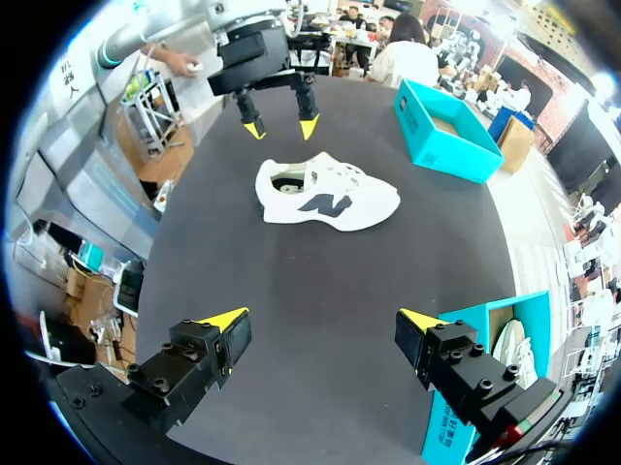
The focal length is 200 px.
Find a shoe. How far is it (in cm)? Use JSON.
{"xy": [328, 191], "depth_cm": 33.7}
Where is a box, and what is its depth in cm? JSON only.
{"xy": [469, 155], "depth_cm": 44.1}
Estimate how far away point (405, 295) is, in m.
0.368
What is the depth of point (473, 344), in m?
0.060
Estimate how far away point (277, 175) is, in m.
0.372
